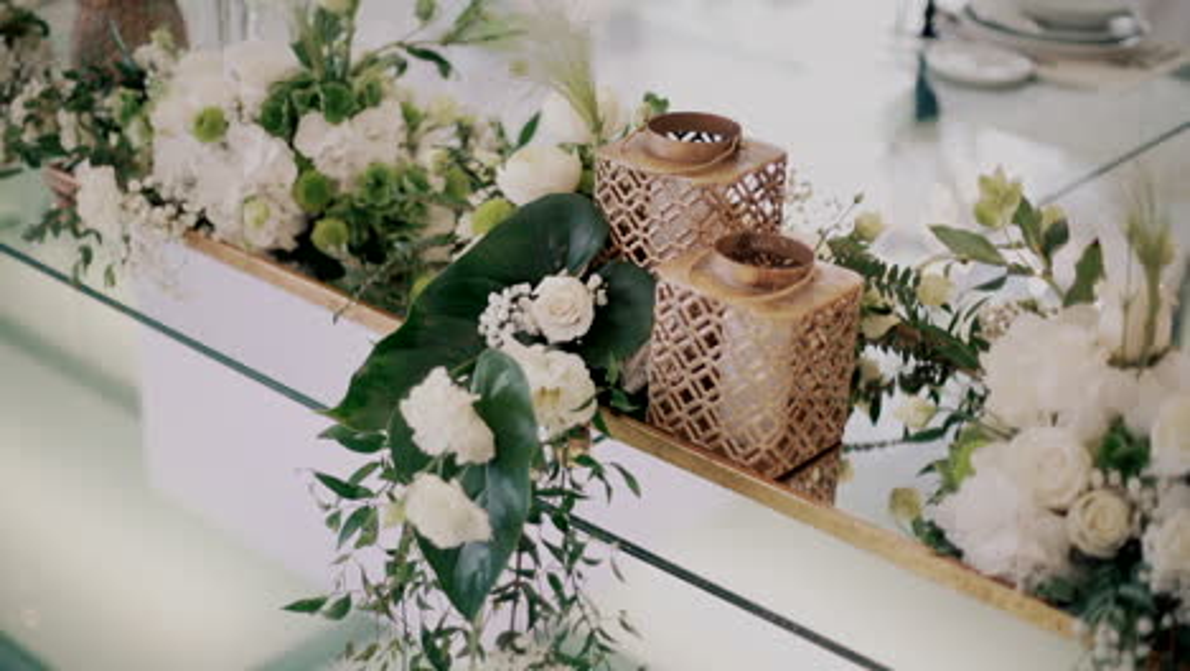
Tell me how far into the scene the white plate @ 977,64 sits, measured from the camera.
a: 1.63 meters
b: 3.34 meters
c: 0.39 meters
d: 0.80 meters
b

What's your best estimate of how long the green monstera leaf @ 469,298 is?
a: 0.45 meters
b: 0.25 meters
b

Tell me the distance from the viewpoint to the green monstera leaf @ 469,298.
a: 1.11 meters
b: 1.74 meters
b

